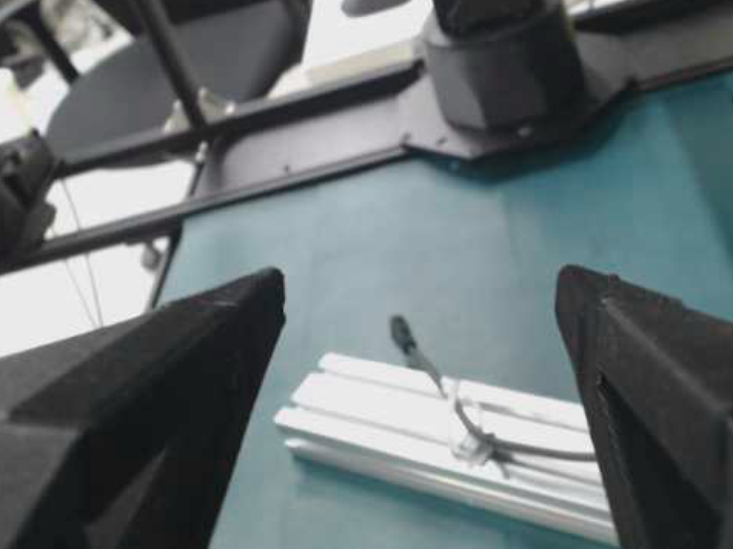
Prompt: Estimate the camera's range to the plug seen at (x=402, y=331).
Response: 0.642 meters or so.

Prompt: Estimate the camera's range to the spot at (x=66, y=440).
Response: 0.082 meters or so.

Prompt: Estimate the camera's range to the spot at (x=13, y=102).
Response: 2.654 meters or so.

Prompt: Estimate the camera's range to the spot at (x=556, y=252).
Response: 0.675 meters or so.

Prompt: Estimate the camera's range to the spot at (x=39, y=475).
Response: 0.078 meters or so.

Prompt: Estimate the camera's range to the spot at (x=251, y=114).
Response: 1.002 meters or so.

